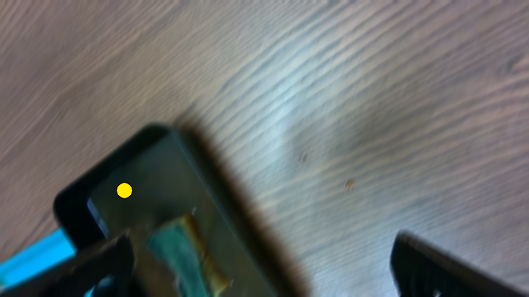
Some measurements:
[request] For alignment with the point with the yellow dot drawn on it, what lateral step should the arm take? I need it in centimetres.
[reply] 16.2 centimeters left
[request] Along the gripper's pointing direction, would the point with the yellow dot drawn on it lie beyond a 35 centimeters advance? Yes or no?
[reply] no
